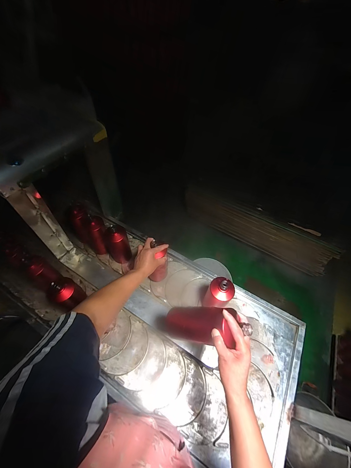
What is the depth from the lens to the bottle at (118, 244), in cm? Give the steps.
Edge pixels: (112, 225), (122, 263)
Physical size parallel to the image plane ≈ 16.6 cm
Size in the image = √((122 − 112)² + (263 − 225)²) = 39 px
Focal length ≈ 190 px
Depth = focal length × physical size ÷ size in the image = 190 × 16.6 ÷ 39 = 80.9 cm
